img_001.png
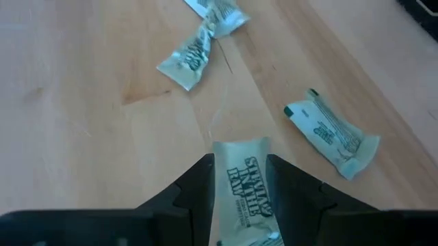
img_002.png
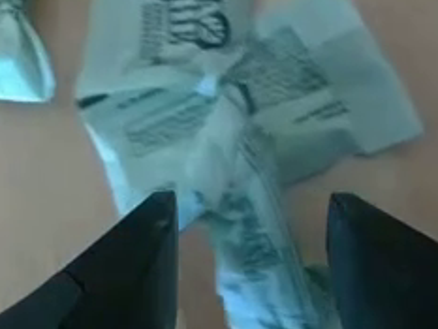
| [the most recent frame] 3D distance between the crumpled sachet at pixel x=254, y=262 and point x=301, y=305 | 1.1cm |
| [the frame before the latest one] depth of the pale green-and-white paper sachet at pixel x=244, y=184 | 12.4cm |
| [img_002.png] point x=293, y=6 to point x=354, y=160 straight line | 3.4cm |
